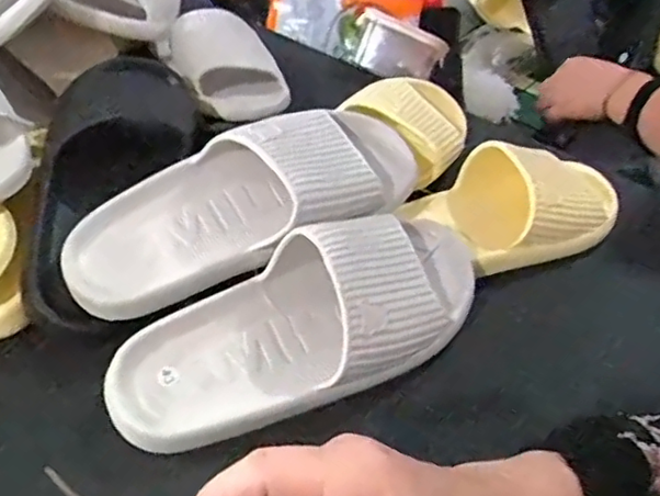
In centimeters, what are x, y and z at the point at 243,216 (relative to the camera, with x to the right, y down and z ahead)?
(-6.6, -2.4, 52.3)

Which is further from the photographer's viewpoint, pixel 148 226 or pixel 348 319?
pixel 148 226

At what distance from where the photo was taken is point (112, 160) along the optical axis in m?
0.54

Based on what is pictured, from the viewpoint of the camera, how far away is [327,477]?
25.6cm

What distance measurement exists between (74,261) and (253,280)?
0.416 feet

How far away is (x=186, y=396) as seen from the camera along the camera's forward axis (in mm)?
440

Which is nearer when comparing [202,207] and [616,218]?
[202,207]

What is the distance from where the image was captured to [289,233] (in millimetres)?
469

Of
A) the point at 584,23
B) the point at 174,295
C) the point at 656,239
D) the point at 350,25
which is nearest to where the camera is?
the point at 174,295

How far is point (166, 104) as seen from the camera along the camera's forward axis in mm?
627

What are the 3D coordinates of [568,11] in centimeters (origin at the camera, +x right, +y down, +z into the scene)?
(41.6, -41.2, 119.2)

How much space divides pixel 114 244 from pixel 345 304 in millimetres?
176

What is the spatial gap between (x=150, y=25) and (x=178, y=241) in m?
0.28

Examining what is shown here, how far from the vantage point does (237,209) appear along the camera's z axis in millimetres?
524

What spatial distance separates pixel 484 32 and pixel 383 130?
0.57m

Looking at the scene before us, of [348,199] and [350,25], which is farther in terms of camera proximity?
[350,25]

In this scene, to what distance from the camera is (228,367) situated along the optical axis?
45.7 cm

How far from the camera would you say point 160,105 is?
2.053 feet

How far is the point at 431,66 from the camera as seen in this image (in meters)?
0.84

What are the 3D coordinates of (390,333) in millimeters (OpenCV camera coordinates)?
(40, 56, 454)

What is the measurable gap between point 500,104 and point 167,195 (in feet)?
1.98

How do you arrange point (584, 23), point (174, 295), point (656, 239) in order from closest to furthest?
1. point (174, 295)
2. point (656, 239)
3. point (584, 23)

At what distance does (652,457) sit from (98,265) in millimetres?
364
